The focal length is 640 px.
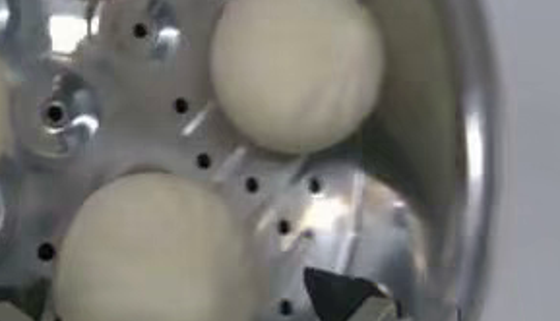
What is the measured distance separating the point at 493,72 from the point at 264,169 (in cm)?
9.3

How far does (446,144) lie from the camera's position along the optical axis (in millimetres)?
253

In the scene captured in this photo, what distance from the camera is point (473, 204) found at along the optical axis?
9.56 inches

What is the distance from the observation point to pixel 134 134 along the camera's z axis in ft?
0.82

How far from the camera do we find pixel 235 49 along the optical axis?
0.25 meters

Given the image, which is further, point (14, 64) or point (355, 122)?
point (355, 122)

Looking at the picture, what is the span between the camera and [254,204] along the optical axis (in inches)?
10.72

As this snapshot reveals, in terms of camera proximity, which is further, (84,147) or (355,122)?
(355,122)

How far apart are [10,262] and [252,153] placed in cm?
10.8

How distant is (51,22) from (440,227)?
167 millimetres

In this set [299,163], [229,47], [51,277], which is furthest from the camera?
[299,163]

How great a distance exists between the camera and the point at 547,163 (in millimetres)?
455

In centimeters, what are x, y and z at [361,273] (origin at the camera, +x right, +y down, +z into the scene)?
(3.2, 4.7, 28.2)

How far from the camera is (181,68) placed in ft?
0.85

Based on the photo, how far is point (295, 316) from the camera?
0.28 m

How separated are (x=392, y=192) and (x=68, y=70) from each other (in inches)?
5.51

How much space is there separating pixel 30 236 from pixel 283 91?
10.9 centimetres

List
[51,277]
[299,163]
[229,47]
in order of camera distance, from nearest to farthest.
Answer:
[51,277], [229,47], [299,163]

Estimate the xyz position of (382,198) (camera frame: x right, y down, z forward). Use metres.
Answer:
(0.040, 0.015, 0.279)

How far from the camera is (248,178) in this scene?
0.901 ft

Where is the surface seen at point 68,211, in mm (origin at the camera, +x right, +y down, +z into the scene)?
(-80, 20, 232)
